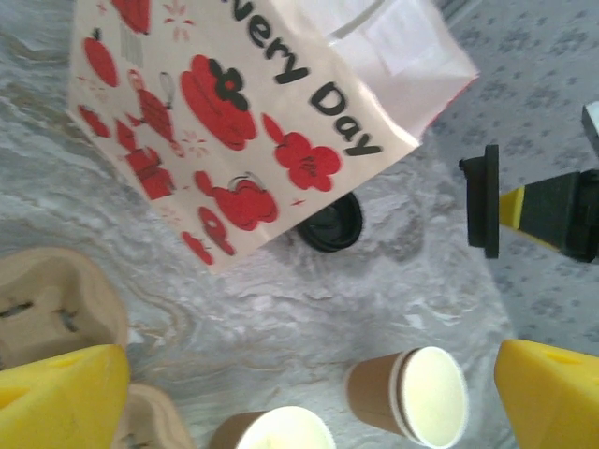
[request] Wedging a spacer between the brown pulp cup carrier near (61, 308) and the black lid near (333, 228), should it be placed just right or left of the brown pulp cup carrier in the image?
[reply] Right.
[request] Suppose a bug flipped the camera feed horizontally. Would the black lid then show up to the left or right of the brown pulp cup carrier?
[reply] Left.
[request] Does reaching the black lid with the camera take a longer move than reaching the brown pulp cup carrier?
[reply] Yes.
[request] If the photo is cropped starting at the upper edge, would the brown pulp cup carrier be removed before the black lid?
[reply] No.
